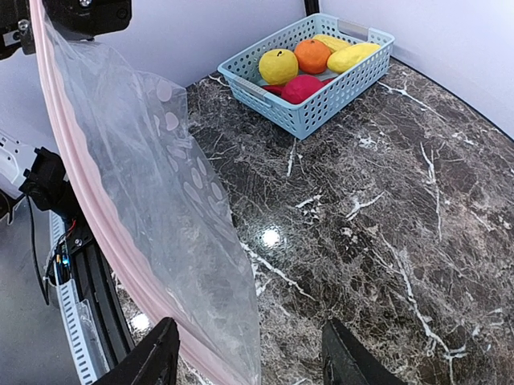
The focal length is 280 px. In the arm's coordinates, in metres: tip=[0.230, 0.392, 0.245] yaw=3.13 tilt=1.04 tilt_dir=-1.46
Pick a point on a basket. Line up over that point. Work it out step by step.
Basket: at (321, 112)
Where the gripper would land: (294, 344)
Offset right in the image ≈ 0.075 m
Offset up in the image ≈ 0.328 m
Image right, in the arm's axes = (cos(yaw), sin(yaw)) = (cos(3.13), sin(3.13)) = (-1.000, 0.012)
Image up, in the arm's axes = (-sin(yaw), cos(yaw)) = (-0.012, -1.000)
Move = offset right × image right + offset up × image up = 0.075 × (-1.000, 0.012) + 0.328 × (-0.012, -1.000) = (-0.079, -0.327) m
New position = tip + move = (0.230, 0.392) + (-0.079, -0.327) = (0.151, 0.065) m
Length of the move = √((-0.079)² + (-0.327)²) = 0.336 m
Lined up before the move (within 0.02 m)? 0.336 ≥ 0.02, so no
